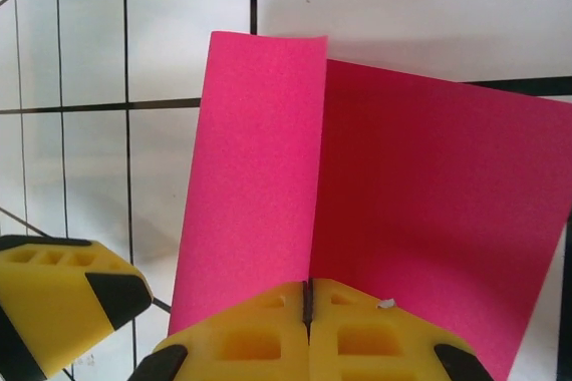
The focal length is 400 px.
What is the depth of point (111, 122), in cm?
22.3
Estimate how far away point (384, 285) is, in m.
0.11
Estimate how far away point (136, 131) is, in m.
0.20
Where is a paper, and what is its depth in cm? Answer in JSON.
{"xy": [446, 182], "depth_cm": 9.6}
